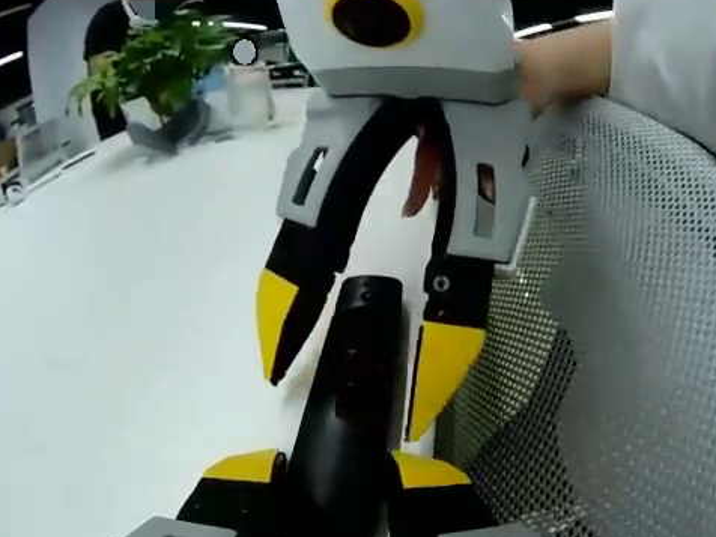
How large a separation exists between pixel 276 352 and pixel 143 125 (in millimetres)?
536

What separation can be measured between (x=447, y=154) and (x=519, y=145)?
0.088 feet

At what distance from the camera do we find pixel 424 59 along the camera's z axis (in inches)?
3.26

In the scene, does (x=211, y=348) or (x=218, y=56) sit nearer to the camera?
(x=211, y=348)

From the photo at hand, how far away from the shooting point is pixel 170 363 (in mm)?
154

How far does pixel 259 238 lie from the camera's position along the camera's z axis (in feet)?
0.839

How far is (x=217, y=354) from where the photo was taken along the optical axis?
0.532 ft

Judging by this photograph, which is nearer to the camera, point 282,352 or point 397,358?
point 282,352

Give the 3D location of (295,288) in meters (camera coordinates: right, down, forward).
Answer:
(-0.024, 0.007, 0.120)

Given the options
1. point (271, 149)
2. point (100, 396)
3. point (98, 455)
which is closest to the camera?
point (98, 455)

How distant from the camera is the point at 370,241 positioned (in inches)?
10.02

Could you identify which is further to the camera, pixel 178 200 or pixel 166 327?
pixel 178 200

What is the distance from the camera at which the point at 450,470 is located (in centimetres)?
8.5

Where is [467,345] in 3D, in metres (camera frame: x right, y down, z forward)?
(0.036, 0.025, 0.099)

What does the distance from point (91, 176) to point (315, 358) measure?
0.658 meters

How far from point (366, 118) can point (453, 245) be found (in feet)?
0.193

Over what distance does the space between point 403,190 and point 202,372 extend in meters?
0.270

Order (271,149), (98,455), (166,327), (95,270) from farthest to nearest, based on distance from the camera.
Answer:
(271,149) → (95,270) → (166,327) → (98,455)

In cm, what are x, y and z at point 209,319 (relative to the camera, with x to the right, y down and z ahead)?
(-9.3, 3.1, 18.3)

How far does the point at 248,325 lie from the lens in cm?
18.0

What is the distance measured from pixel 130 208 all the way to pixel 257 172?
0.173m

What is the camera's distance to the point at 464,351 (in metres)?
0.099

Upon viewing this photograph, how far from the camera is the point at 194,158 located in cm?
45.3
